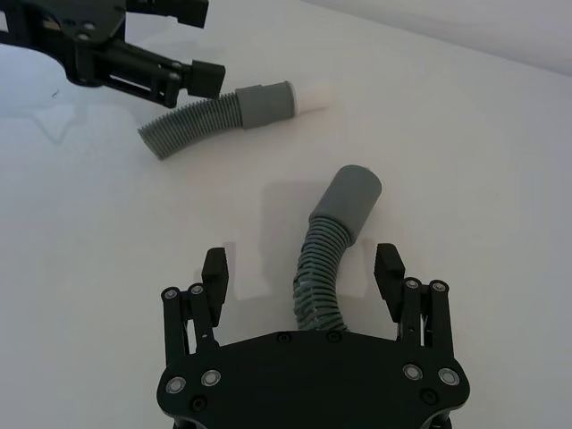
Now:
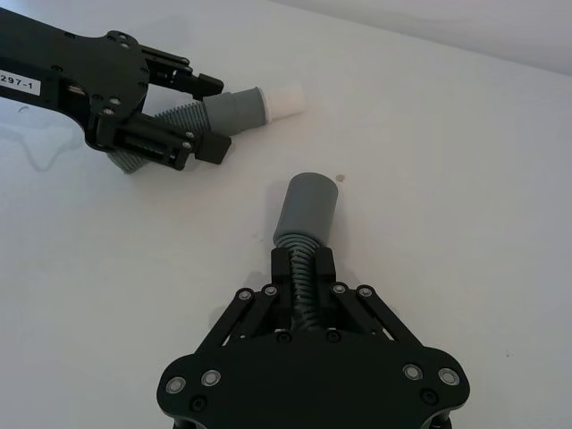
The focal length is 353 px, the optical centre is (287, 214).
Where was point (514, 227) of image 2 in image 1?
[533, 223]
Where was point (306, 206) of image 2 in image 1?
[338, 195]
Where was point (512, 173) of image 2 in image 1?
[532, 172]
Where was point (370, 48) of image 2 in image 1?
[394, 48]
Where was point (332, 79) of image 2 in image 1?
[357, 76]
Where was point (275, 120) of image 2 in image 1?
[303, 113]
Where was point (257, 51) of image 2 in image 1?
[284, 46]
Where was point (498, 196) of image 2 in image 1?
[518, 193]
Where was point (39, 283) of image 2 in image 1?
[75, 261]
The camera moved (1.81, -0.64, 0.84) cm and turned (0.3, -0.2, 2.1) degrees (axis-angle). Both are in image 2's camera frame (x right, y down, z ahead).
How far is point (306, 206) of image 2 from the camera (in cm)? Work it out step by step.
Match in image 1: (338, 195)
Lens distortion: small
Corrected for the turn = (338, 195) rotated by (-0.3, 0.2, -2.1) degrees = (339, 195)
Parallax in x = 339 − 306 = 33 px
Pixels from centre = 339 − 287 = 52 px
Depth = (focal length × move right − pixels from centre × move ahead) ÷ parallax = (353 × 1.81 − 52 × 0.84) ÷ 33 = (638.93 − 43.68) ÷ 33 = 595.25 ÷ 33 = 18.0 cm
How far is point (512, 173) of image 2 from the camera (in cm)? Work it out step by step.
Match in image 1: (532, 172)
Lens distortion: small
Corrected for the turn = (532, 172) rotated by (-0.3, 0.2, -2.1) degrees = (532, 165)
Parallax in x = 532 − 512 = 20 px
Pixels from centre = 532 − 287 = 245 px
Depth = (focal length × move right − pixels from centre × move ahead) ÷ parallax = (353 × 1.81 − 245 × 0.84) ÷ 20 = (638.93 − 205.8) ÷ 20 = 433.13 ÷ 20 = 21.7 cm
